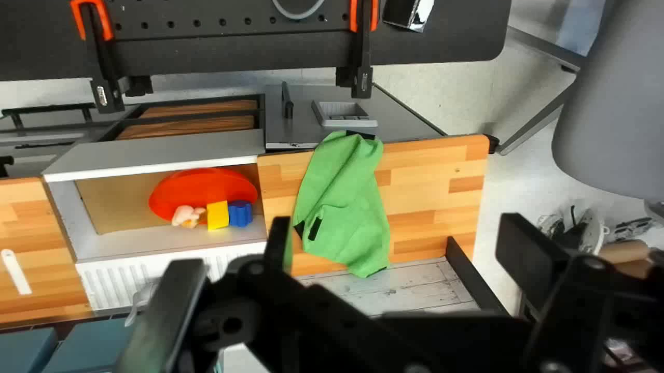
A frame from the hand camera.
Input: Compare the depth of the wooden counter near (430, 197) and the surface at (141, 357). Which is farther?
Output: wooden counter near (430, 197)
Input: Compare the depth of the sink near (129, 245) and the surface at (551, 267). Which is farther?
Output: sink near (129, 245)
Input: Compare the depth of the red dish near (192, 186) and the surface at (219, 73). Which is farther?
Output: surface at (219, 73)
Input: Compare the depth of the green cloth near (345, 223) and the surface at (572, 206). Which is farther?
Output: surface at (572, 206)
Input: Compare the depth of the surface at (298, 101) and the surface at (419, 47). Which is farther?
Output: surface at (298, 101)
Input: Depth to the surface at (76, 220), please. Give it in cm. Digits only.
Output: 66.2
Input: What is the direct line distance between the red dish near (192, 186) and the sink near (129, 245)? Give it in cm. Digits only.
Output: 16.5
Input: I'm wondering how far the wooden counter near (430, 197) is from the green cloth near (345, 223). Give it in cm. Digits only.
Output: 15.8
